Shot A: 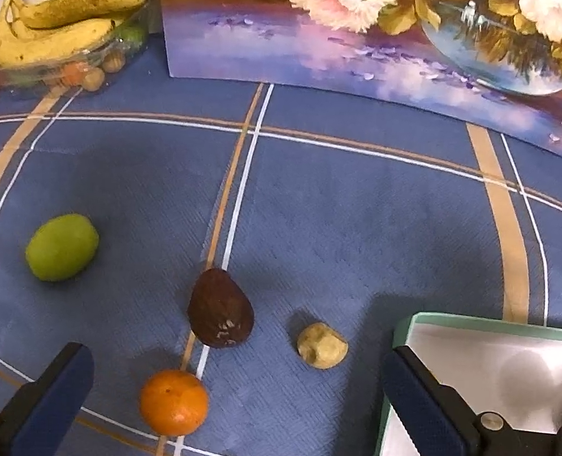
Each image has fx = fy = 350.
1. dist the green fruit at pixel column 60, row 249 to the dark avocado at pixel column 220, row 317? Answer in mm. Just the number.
107
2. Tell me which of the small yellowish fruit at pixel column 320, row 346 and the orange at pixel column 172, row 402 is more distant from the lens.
small yellowish fruit
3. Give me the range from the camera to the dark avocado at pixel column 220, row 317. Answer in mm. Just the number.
169
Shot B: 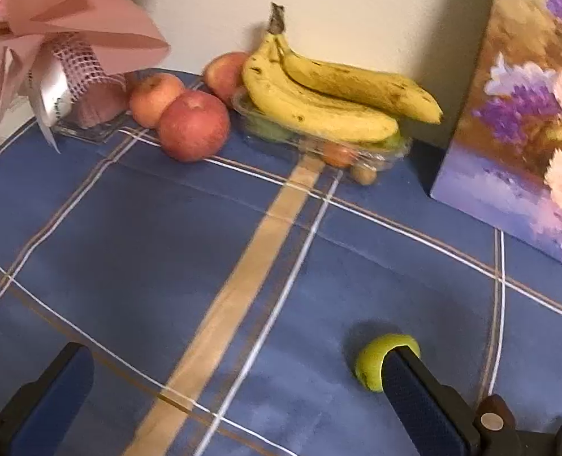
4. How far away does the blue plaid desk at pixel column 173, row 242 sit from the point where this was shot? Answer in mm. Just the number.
292
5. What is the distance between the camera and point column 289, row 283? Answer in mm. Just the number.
277
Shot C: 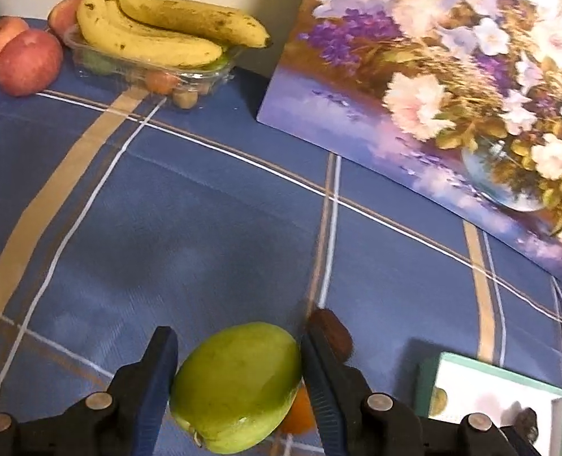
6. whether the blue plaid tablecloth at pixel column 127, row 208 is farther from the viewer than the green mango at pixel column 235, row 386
yes
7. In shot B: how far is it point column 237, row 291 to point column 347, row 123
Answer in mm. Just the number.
189
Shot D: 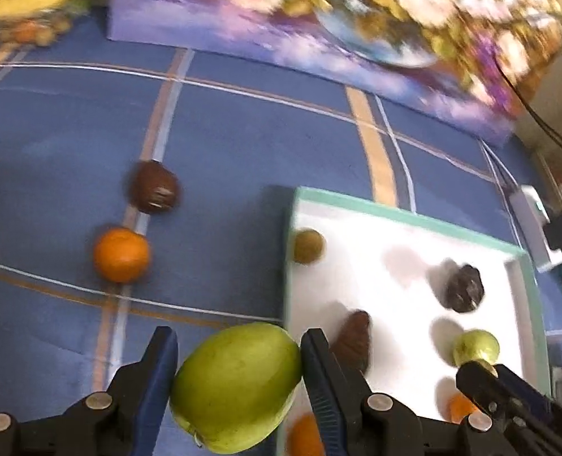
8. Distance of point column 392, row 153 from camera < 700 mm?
yes
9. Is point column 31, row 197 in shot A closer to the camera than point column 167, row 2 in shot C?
yes
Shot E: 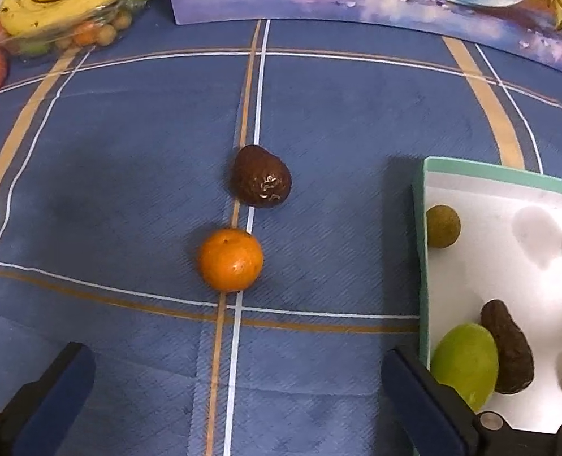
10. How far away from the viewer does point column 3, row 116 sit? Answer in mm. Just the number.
273
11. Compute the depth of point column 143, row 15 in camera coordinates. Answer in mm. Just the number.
340
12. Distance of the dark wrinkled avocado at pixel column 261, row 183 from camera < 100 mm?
no
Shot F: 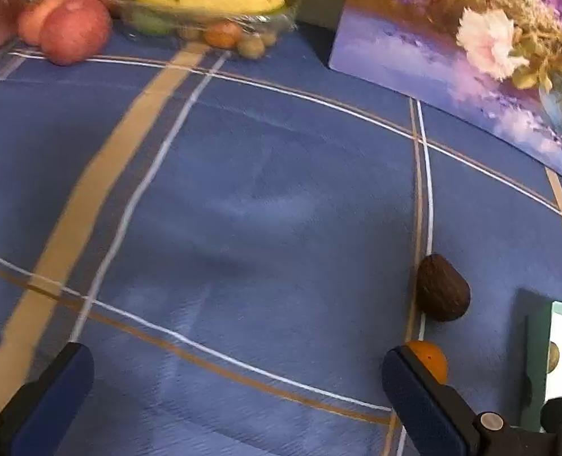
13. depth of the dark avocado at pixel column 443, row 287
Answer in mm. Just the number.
196
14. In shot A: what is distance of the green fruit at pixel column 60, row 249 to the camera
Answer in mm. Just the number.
178
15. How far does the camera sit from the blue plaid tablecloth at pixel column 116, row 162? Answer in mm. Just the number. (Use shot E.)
235
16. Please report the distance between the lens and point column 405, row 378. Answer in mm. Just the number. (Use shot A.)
90
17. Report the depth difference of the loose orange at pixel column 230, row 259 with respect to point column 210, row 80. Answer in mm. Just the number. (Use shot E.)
-93
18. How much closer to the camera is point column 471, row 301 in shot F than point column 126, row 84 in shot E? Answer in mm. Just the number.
55
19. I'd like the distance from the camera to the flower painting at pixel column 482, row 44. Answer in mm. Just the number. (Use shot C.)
273
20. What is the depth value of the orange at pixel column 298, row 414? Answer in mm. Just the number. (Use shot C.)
197
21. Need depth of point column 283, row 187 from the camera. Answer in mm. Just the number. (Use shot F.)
237
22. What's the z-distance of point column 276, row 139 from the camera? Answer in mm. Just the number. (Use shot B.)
368
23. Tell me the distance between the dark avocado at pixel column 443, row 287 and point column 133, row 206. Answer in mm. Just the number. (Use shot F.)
202
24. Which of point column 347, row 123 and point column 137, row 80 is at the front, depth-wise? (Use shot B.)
point column 347, row 123
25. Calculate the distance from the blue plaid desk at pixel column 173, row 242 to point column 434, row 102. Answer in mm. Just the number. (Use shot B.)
283
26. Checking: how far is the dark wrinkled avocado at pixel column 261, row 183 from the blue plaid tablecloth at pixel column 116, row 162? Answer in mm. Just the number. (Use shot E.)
118
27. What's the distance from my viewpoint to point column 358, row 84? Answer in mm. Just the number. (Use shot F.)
320
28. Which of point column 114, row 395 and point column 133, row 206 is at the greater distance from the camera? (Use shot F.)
point column 133, row 206
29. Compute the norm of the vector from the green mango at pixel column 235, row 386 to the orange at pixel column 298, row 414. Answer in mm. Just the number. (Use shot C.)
133
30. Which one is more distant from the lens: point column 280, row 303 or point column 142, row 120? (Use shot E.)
point column 142, row 120
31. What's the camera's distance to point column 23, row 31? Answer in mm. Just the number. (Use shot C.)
249
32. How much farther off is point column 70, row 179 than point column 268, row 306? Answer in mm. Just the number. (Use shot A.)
39
